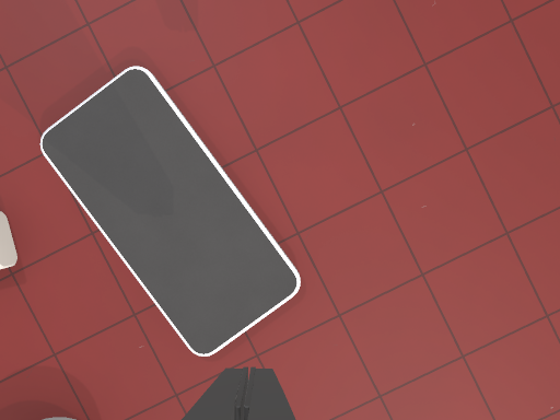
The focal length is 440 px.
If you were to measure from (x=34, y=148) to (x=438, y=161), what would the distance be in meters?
0.220

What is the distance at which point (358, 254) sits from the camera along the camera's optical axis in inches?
9.46

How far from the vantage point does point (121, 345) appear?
245mm

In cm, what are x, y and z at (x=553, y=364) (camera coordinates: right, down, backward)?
(15.1, 8.5, -24.1)

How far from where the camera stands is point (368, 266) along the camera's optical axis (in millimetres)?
241

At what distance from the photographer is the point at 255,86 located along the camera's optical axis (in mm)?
237

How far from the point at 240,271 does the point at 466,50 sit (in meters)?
0.169

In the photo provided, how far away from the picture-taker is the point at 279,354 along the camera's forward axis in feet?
0.799

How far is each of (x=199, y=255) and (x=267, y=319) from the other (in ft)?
0.171

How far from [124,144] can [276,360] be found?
0.143 metres

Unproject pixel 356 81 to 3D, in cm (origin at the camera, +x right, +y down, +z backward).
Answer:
(4.1, -6.9, -23.6)

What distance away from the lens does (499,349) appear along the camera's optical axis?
241 millimetres

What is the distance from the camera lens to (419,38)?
235 mm

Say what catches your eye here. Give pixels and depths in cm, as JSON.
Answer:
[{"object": "phone", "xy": [170, 211], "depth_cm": 23.3}]

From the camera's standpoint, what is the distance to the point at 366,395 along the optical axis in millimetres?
244
